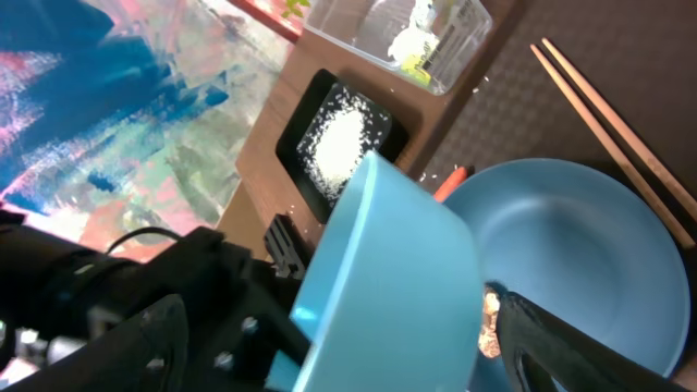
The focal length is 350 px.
Question: If the plate @ (574, 241) were shoved to the right across the picture, would it head toward the edge or the middle?
Answer: The edge.

Question: In normalised coordinates running from -1 at the left edge to +1 at the right edge, is the plate @ (574, 241)'s horizontal coordinate negative or positive?
Answer: Positive.

